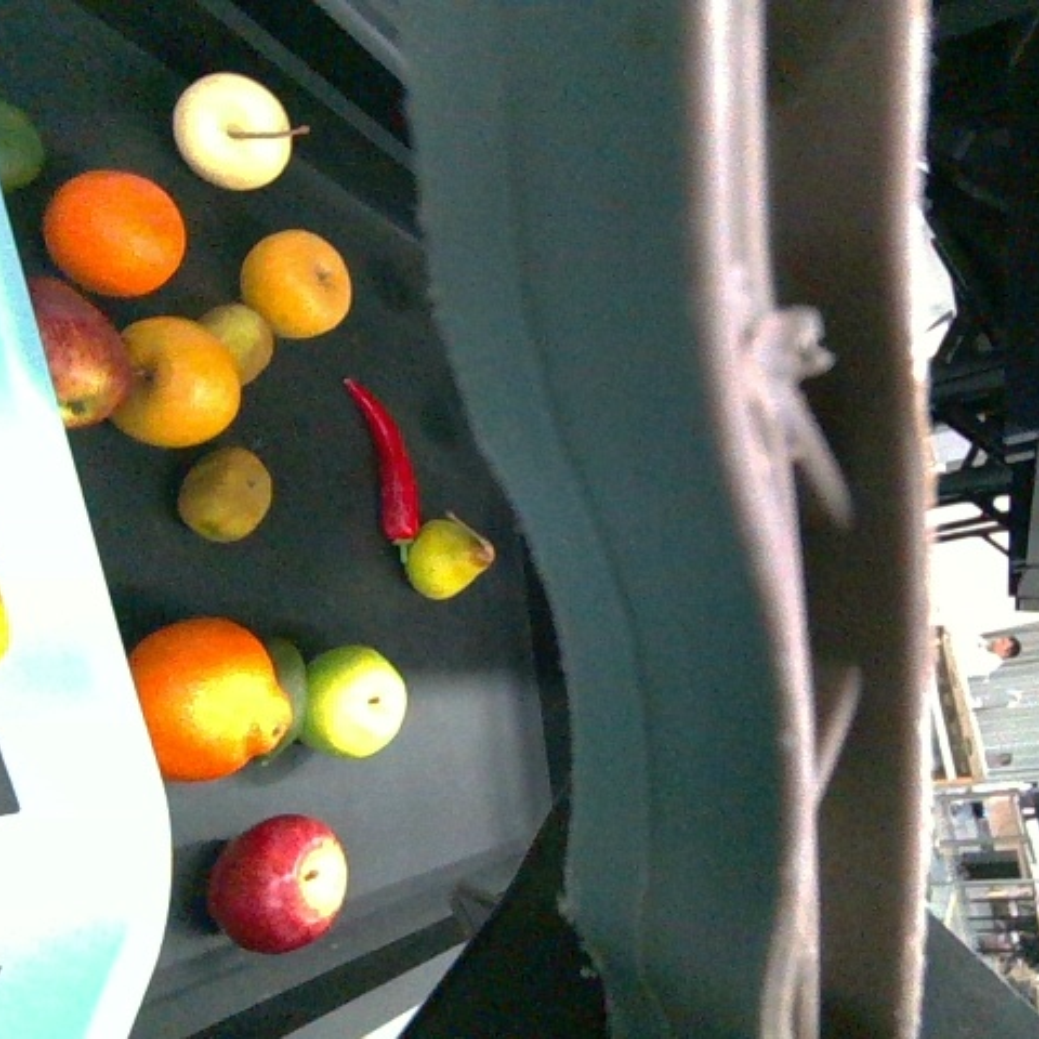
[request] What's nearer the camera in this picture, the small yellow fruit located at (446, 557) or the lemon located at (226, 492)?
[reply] the lemon
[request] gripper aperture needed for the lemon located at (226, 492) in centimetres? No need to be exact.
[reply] ~5cm
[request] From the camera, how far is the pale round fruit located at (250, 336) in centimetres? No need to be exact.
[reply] ~60cm
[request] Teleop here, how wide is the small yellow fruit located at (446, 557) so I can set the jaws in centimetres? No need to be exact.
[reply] ~7cm
